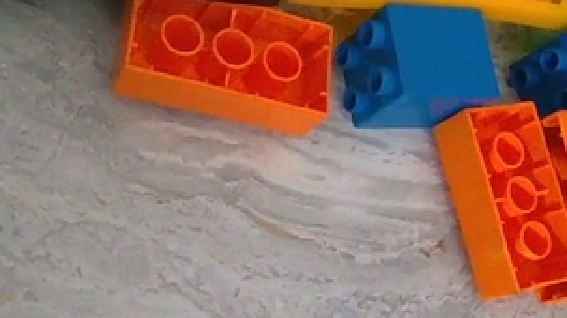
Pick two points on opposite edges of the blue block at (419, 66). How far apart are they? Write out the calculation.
Actual size ~ 4.2 cm
Edges: (419, 6), (419, 128)
Size in pixels = 128 - 6 = 122 px
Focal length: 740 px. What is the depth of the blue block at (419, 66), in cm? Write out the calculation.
Depth = focal length * actual size / size in pixels = 740 * 4.2 / 122 = 25.5 cm
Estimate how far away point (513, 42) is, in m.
0.294
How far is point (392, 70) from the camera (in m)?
0.231
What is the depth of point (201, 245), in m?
0.223
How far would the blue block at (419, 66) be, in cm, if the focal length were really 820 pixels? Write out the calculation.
Depth = focal length * actual size / size in pixels = 820 * 4.2 / 122 = 28.2 cm
